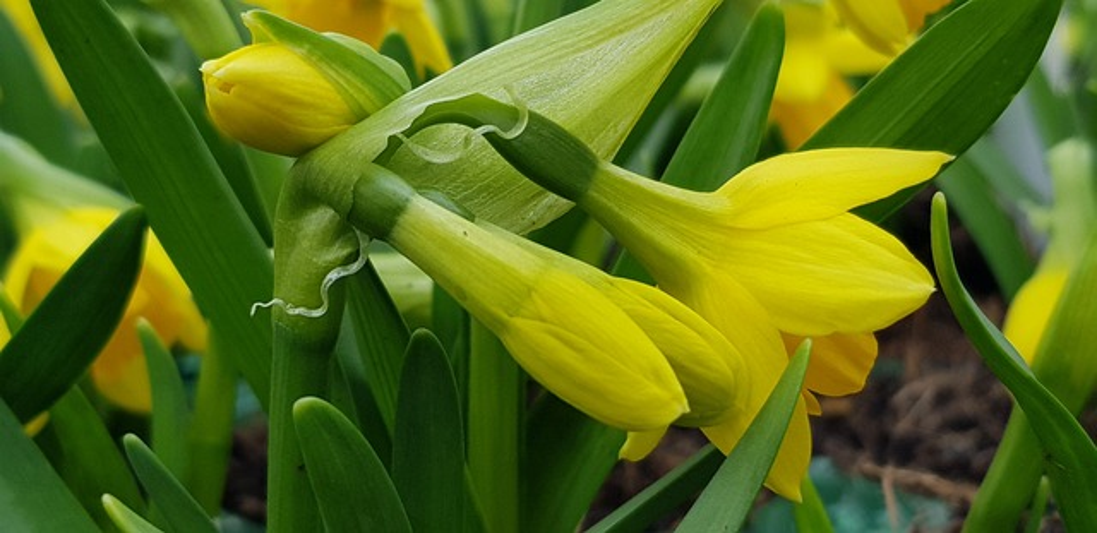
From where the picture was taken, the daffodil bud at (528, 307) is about 23.0 centimetres away.
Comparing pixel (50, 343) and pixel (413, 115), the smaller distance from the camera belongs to pixel (413, 115).
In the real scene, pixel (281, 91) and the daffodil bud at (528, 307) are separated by 3.7 centimetres, point to point.
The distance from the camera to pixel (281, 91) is 23.7 centimetres.
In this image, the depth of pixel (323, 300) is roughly 24.4 centimetres.
